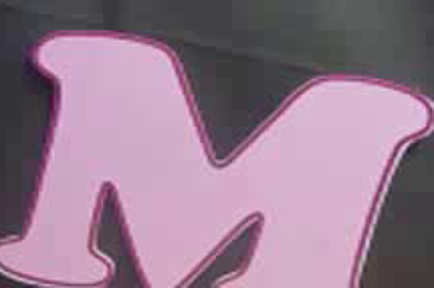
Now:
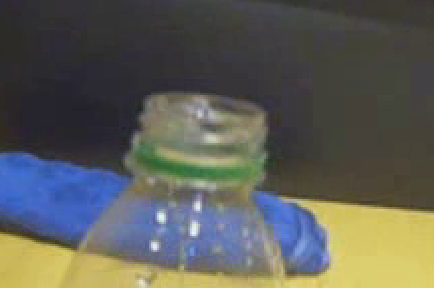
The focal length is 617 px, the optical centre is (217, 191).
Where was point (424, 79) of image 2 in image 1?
out of view
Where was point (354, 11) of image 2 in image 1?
out of view
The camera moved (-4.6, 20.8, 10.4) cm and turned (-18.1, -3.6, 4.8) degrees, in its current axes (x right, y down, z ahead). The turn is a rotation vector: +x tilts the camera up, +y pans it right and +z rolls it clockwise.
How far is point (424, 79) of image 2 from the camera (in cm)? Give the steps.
In image 1: out of view, so can't triangulate
Estimated depth: about 60.1 cm
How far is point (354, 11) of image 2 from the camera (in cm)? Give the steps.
In image 1: out of view, so can't triangulate
Estimated depth: about 56.5 cm
